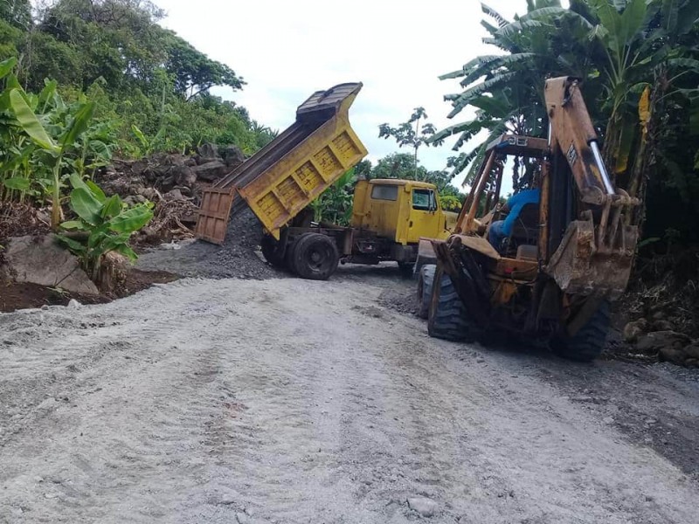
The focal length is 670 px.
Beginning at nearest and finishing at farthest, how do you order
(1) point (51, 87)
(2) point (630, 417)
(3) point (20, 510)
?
(3) point (20, 510) → (2) point (630, 417) → (1) point (51, 87)

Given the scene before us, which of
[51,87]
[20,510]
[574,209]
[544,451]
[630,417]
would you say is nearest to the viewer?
[20,510]

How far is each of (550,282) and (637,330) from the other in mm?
3365

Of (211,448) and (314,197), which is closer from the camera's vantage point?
(211,448)

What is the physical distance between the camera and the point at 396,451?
435 cm

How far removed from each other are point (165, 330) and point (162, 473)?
3.24 m

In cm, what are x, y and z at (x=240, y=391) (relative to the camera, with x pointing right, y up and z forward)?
(-85, -101, 521)

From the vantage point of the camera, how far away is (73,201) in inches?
313

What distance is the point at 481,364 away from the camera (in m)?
7.22

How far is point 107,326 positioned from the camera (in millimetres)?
6871

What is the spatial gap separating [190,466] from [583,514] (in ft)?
7.32

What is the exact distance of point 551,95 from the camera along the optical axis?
7727 mm

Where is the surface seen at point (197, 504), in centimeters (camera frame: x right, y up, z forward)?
(-78, -124, 342)

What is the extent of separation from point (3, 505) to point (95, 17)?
2872 cm

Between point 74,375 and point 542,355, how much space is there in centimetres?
544

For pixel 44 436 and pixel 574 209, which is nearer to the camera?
pixel 44 436

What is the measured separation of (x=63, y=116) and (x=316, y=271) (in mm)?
6012

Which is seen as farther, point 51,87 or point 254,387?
point 51,87

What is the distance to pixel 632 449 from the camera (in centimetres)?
492

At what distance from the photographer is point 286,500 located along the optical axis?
3.55 meters

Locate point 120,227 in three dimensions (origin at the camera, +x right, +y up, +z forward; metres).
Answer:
(-2.74, 0.41, 8.00)

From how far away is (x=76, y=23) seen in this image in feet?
83.9

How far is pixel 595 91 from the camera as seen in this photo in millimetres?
12031
